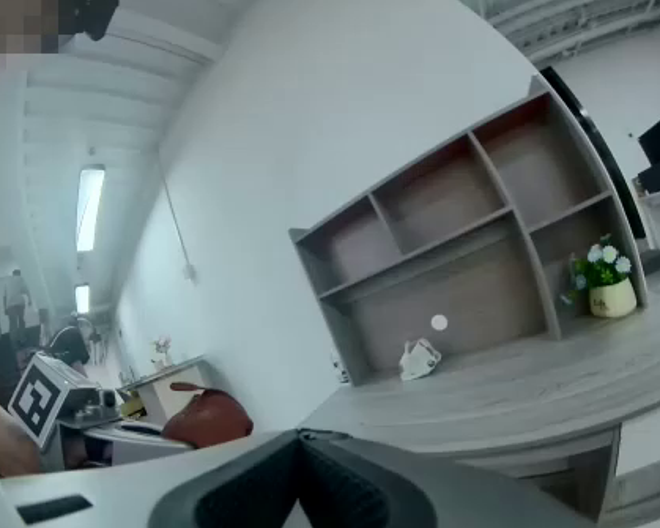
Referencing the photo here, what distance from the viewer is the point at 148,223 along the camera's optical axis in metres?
1.95

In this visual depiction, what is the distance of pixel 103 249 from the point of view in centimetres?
243.2

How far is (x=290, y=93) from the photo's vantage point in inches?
40.34

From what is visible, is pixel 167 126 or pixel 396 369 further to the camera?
pixel 167 126

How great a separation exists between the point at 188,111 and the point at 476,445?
230.9 cm

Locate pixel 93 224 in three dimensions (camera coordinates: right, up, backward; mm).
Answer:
(-2243, 499, -1667)

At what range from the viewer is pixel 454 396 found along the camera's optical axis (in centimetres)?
47.0

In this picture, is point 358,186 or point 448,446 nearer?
point 448,446

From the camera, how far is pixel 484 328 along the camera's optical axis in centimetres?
67.3

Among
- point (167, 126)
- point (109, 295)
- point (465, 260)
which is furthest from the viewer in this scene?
point (109, 295)

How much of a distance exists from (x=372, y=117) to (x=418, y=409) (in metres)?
0.95

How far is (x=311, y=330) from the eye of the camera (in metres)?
1.04

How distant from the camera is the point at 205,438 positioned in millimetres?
165

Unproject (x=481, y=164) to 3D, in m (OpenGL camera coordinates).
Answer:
(0.427, 0.290, -0.623)

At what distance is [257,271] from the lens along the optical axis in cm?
119.3

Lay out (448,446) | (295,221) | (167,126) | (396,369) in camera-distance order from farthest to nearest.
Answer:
(167,126)
(295,221)
(396,369)
(448,446)

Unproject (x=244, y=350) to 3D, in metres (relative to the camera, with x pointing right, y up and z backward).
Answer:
(-0.507, -0.512, -1.288)

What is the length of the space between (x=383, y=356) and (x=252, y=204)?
955 millimetres

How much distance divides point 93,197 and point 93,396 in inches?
90.40

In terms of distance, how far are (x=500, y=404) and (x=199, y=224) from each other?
1722 mm

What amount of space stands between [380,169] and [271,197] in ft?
1.73

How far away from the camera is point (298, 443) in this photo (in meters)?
0.08

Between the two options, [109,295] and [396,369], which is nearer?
[396,369]
